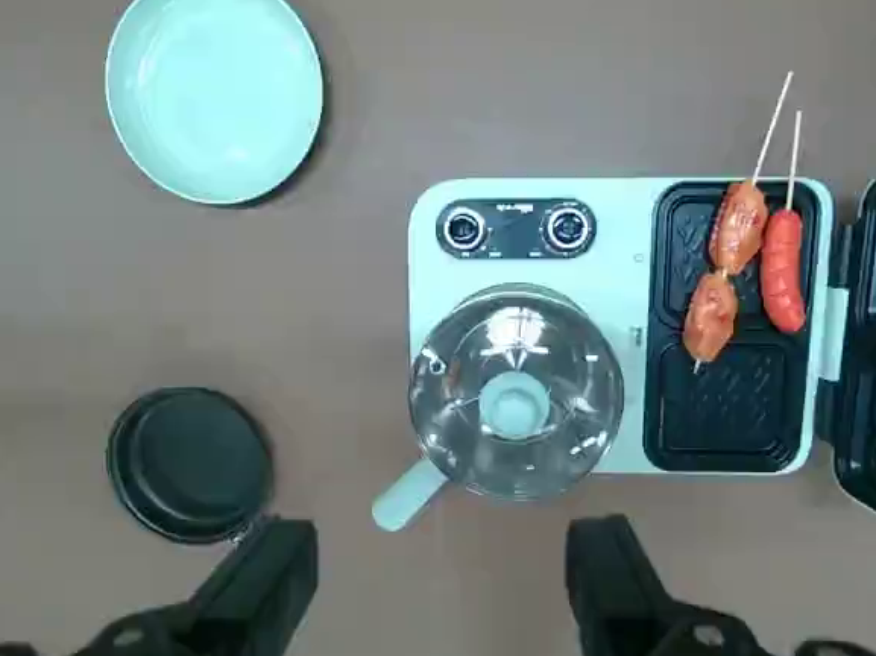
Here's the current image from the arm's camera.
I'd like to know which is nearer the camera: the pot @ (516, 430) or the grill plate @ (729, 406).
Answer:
The pot.
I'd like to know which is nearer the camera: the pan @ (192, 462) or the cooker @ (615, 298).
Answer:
The cooker.
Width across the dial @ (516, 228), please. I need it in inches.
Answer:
2.0 inches.
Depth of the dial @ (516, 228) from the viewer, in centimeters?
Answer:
49.6 centimeters.
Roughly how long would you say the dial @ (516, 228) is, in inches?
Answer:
5.2 inches.
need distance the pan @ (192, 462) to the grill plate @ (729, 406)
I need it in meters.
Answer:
0.527 meters.
